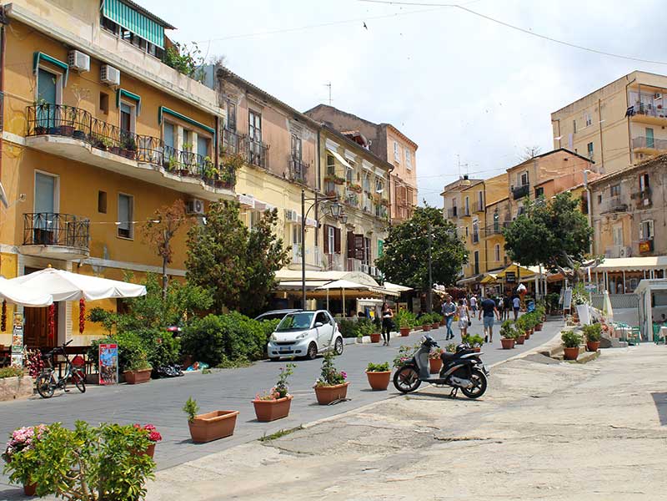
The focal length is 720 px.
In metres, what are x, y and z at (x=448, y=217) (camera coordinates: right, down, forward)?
(12.80, -3.65, 79.69)

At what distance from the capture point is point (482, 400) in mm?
14023

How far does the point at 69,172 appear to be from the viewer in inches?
918

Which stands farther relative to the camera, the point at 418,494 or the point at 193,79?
the point at 193,79

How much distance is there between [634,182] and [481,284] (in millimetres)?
23018

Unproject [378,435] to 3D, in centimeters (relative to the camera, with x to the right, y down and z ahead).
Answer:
(66, 268, 1044)

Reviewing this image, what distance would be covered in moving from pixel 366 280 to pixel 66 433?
1042 inches

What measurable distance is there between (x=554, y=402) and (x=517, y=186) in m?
54.0

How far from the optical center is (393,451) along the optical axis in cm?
956

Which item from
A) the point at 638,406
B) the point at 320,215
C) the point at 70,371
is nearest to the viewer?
the point at 638,406

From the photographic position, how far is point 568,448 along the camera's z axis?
8.77 m

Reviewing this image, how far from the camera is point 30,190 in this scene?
21.7m

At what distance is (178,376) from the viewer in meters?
19.9

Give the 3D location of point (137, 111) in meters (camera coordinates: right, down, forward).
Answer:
(-7.17, -5.09, 26.34)

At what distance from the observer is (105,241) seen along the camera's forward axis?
24.8 metres

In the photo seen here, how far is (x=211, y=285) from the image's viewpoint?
2522cm

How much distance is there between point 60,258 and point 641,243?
126 ft

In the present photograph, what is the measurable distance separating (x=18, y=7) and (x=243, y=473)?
17.7 meters

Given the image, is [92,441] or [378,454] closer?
[92,441]

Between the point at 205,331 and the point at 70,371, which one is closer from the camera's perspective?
the point at 70,371

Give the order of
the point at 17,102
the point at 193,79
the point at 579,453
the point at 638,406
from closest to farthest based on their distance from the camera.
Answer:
the point at 579,453
the point at 638,406
the point at 17,102
the point at 193,79

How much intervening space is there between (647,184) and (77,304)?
37.5m

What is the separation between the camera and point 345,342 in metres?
31.7
